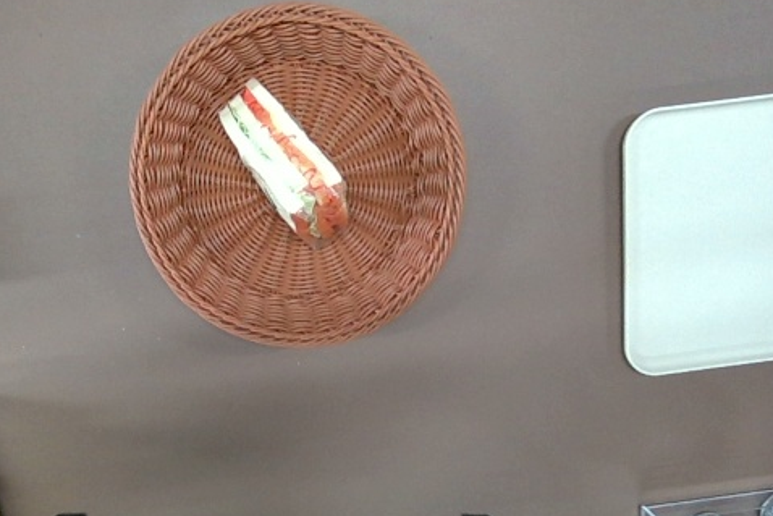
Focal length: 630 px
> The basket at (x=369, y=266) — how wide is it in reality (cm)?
29.1 cm.
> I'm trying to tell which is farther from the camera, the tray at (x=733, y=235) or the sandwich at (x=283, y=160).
The tray.
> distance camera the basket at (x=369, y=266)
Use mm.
604 mm.
